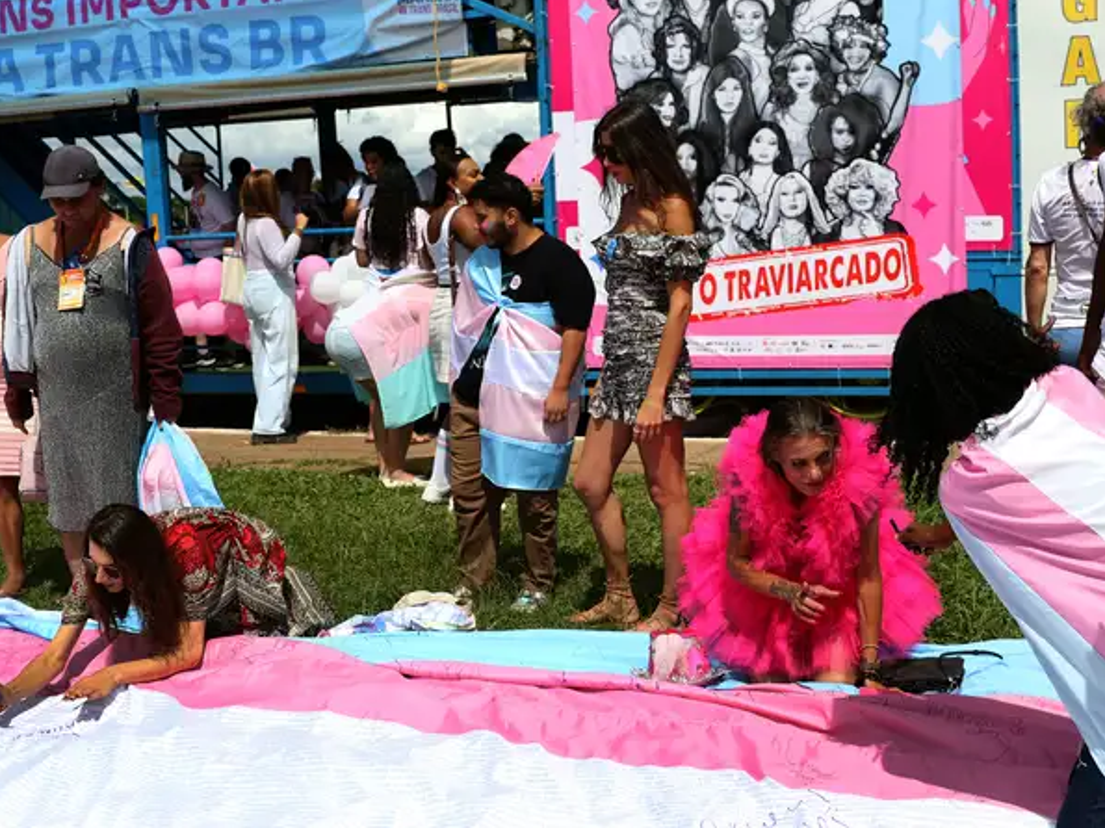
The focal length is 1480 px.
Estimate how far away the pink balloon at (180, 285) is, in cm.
1023.4
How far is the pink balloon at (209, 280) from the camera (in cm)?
1018.8
